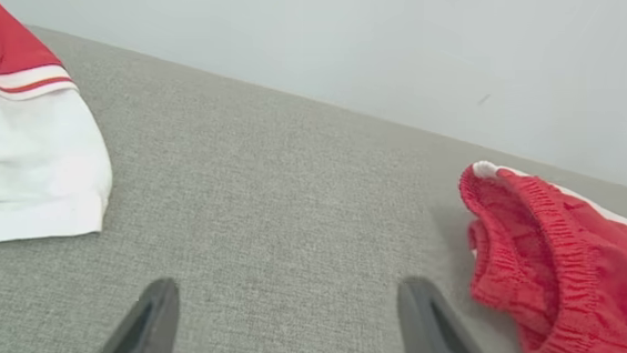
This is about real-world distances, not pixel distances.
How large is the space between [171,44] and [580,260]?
50.2 centimetres

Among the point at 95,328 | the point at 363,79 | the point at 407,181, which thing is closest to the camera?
the point at 95,328

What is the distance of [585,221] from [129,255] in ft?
0.785

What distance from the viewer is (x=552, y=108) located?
687 millimetres

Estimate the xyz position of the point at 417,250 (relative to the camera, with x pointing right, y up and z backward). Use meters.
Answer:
(0.060, -0.043, -0.315)

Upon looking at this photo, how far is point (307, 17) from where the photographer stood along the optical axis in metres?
0.626

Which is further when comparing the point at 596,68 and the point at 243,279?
the point at 596,68

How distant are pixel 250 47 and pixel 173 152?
33.7 cm

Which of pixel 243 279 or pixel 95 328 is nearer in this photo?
pixel 95 328

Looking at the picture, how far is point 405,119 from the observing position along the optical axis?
687 millimetres

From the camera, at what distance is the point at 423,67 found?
0.658 m

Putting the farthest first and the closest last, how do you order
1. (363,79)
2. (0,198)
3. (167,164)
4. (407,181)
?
(363,79) → (407,181) → (167,164) → (0,198)

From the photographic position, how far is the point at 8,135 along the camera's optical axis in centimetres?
26.7

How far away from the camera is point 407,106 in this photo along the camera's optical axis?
679 millimetres

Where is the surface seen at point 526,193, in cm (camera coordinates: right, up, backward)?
(11.1, -1.0, -29.1)

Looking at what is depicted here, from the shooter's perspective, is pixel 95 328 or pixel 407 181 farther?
pixel 407 181

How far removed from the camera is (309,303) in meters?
0.254

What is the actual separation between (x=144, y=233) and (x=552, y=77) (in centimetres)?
55.8

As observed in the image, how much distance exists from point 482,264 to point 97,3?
0.510 m

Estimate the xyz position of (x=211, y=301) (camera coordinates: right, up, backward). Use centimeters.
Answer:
(-4.6, -5.6, -23.9)

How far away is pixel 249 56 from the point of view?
645 millimetres

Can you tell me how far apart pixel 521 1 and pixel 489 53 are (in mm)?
59

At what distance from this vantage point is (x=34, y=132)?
0.925ft
